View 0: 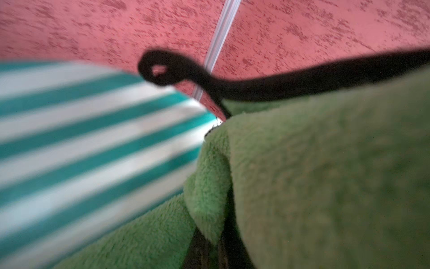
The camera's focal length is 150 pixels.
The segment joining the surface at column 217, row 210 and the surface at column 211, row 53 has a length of 63.0 centimetres.
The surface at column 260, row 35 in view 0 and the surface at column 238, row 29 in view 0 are 8.7 centimetres apart.
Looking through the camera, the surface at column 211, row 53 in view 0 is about 60.6 centimetres away.
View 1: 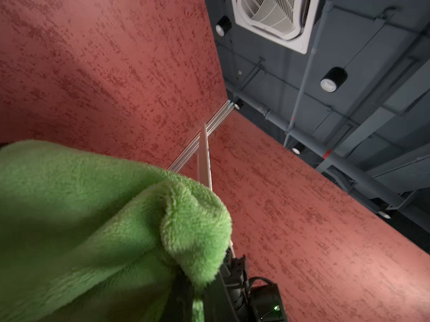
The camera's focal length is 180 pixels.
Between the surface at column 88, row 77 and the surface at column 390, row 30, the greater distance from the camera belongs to the surface at column 390, row 30.
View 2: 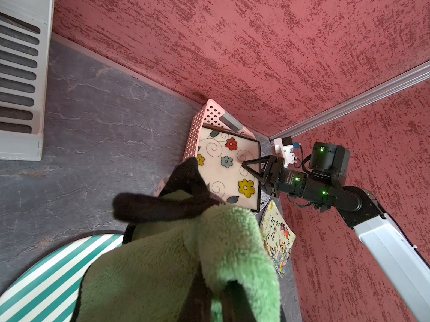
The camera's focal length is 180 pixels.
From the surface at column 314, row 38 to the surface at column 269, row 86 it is 16.8 centimetres.
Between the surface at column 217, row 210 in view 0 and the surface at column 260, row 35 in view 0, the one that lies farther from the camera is the surface at column 260, row 35 in view 0.
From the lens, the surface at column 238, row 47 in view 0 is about 56.1 centimetres away.
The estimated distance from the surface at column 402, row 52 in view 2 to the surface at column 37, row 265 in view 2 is 89.4 centimetres.
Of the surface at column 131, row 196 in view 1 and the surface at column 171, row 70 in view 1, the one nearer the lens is the surface at column 131, row 196 in view 1.
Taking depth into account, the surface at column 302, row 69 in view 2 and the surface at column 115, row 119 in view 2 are 50.7 centimetres apart.
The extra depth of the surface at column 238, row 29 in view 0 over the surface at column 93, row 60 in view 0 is 20.7 centimetres.
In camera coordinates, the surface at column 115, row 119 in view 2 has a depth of 39.8 centimetres.
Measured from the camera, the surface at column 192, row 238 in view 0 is 7.2 centimetres away.
